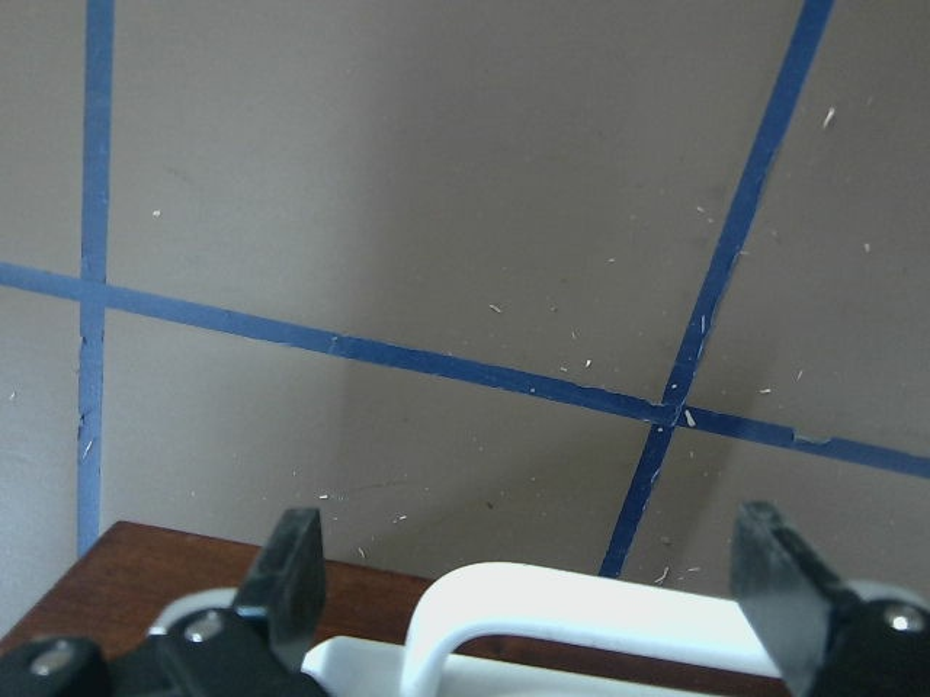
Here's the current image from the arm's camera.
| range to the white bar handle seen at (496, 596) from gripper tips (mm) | 22 |
